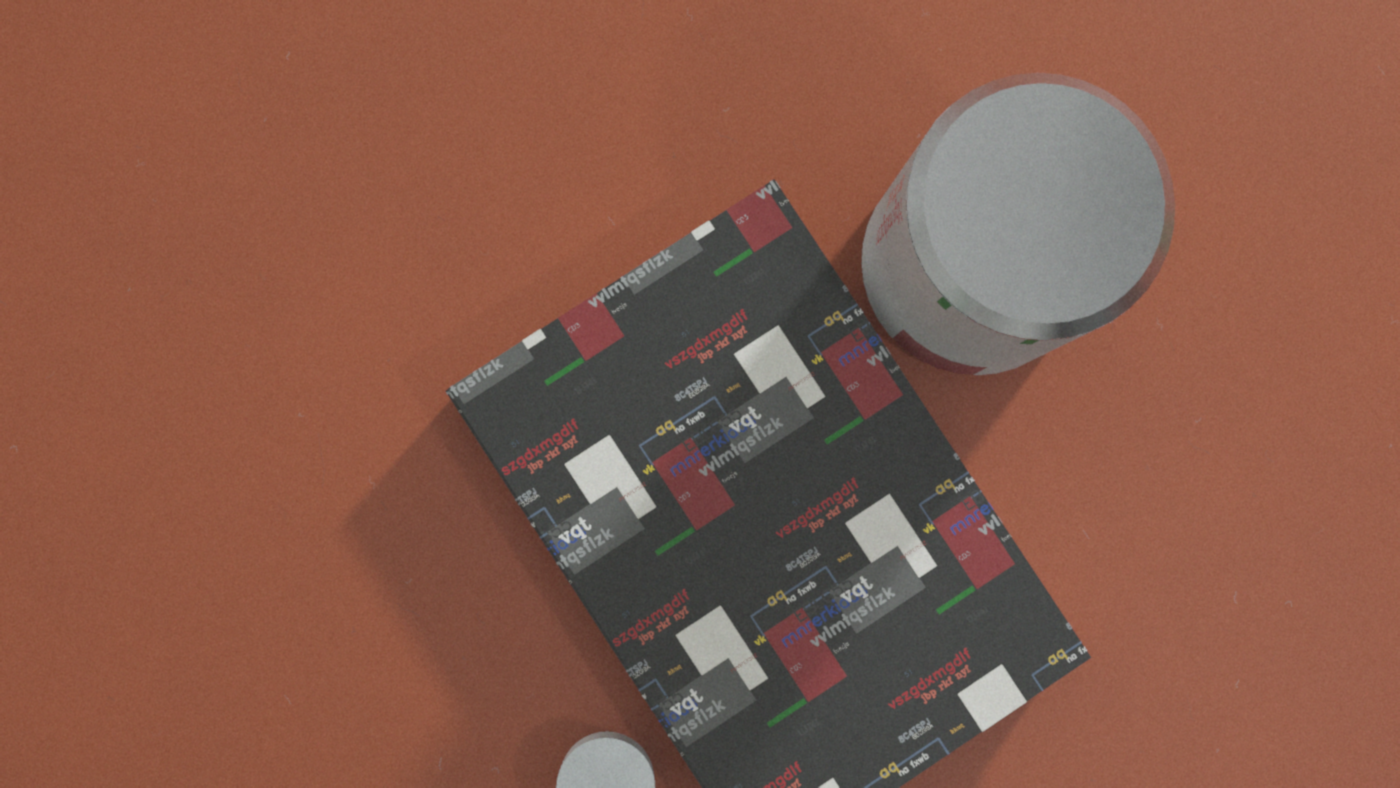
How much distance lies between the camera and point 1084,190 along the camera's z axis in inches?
19.89

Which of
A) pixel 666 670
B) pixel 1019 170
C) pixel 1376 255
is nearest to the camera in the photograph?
pixel 1019 170

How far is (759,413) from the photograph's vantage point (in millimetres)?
582

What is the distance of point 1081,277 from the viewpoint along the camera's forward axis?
19.80 inches

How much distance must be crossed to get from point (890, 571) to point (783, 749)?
0.211 feet

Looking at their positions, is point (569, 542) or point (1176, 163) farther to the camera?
point (1176, 163)

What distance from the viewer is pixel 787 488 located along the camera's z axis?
581 mm

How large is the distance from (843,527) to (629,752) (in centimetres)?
9.6

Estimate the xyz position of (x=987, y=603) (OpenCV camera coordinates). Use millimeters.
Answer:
(90, 65, 580)

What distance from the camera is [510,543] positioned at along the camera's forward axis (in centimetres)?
60.1

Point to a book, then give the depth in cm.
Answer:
[767,515], 58.0 cm

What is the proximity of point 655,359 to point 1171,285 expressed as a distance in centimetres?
17.5

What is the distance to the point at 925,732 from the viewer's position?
57.6cm

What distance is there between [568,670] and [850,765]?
96 mm

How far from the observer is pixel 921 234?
19.85 inches

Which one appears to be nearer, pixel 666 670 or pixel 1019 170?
pixel 1019 170

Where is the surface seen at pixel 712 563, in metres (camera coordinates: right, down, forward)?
(0.004, 0.053, 0.578)

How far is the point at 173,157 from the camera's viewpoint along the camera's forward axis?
1.995 feet
